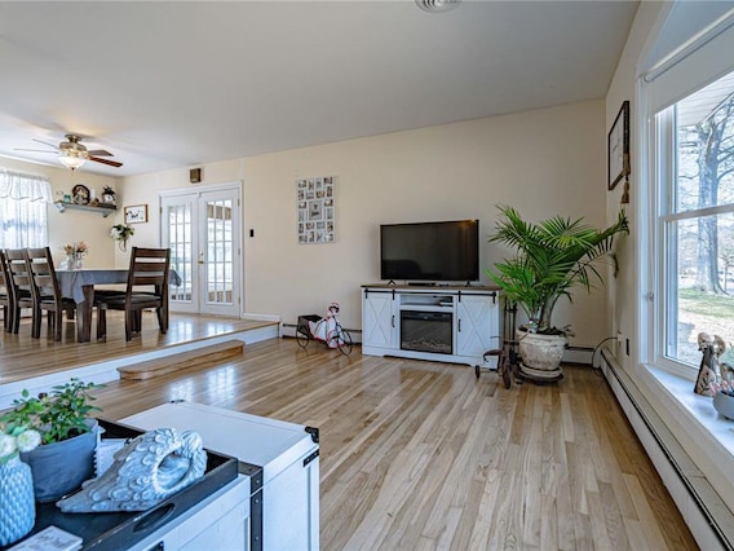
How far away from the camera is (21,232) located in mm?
5522

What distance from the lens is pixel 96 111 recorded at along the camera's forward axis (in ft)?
12.3

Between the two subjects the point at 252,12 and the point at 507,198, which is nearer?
the point at 252,12

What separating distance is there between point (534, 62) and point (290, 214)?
3.34 meters

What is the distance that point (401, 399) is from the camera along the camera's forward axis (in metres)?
2.74

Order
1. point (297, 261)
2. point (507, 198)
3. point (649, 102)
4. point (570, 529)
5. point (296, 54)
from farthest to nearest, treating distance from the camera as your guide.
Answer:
point (297, 261) > point (507, 198) > point (296, 54) > point (649, 102) > point (570, 529)

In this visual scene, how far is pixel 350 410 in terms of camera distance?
252 centimetres

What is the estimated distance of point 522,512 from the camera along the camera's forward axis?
147 centimetres

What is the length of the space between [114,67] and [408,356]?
11.7 ft

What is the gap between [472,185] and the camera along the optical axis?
3.97 meters

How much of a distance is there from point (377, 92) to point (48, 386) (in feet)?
11.5

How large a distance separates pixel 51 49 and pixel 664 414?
173 inches

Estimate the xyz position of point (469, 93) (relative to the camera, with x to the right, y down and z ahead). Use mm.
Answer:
(925, -1630, 3345)

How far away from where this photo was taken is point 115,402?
2671 millimetres

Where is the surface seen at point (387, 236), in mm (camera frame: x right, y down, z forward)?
(230, -445, 4216)

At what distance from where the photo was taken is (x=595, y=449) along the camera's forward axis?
196 centimetres

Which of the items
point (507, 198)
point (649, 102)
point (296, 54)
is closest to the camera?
point (649, 102)

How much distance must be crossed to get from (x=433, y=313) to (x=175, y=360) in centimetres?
254

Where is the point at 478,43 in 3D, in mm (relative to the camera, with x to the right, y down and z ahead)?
(772, -1598, 2567)

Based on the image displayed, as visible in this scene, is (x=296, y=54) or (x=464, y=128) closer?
(x=296, y=54)

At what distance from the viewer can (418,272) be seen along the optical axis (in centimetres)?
404

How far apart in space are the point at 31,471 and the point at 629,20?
3.39 meters

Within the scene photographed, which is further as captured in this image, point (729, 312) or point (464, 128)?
point (464, 128)
